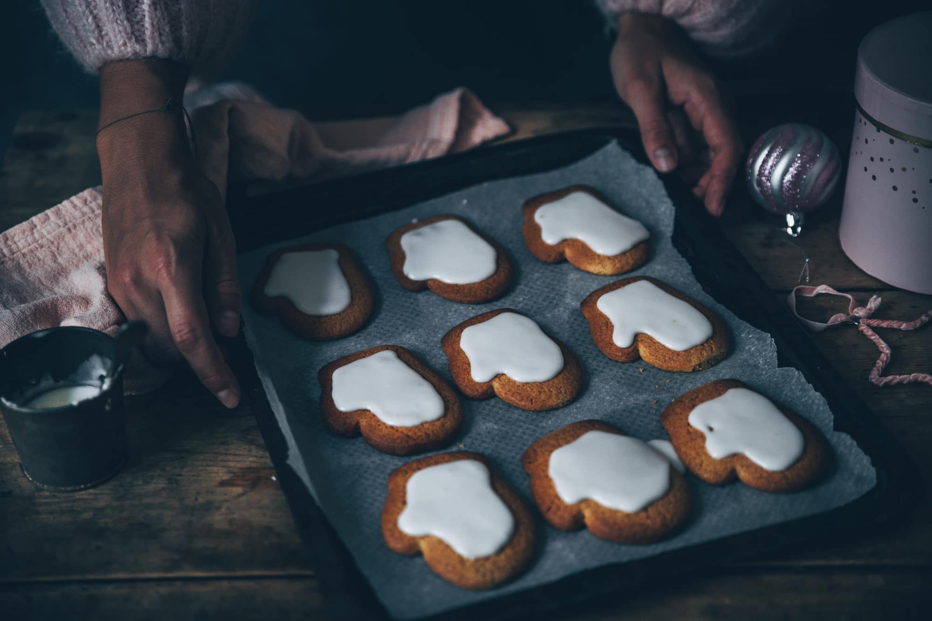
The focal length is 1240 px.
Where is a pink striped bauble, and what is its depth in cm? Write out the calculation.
Pixel: (793, 169)
Endpoints: (747, 190), (836, 147)
Size in the image = √((836 - 747)² + (190 - 147)²) = 99 px
Actual size ≈ 5.8 cm
Distance from the camera = focal length × actual size / size in the image = 1240 × 5.8 / 99 = 72.6 cm
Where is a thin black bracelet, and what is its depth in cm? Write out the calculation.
Pixel: (164, 108)
Endpoints: (98, 128), (193, 122)
Size in the image = √((193 - 98)² + (128 - 122)²) = 95 px
Actual size ≈ 5.5 cm
Distance from the camera = focal length × actual size / size in the image = 1240 × 5.5 / 95 = 71.8 cm
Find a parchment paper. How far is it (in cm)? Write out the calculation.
Pixel: (510, 424)
Endpoints: (258, 373), (826, 406)
Size in the image = √((826 - 258)² + (406 - 373)²) = 569 px
Actual size ≈ 31.4 cm
Distance from the camera = focal length × actual size / size in the image = 1240 × 31.4 / 569 = 68.4 cm
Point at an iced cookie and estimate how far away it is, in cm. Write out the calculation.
Pixel: (743, 437)
Endpoints: (663, 411), (825, 465)
Size in the image = √((825 - 663)² + (465 - 411)²) = 171 px
Actual size ≈ 8.8 cm
Distance from the camera = focal length × actual size / size in the image = 1240 × 8.8 / 171 = 63.8 cm
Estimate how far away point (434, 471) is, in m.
0.633
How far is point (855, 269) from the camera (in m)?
0.759
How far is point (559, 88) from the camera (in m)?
1.006
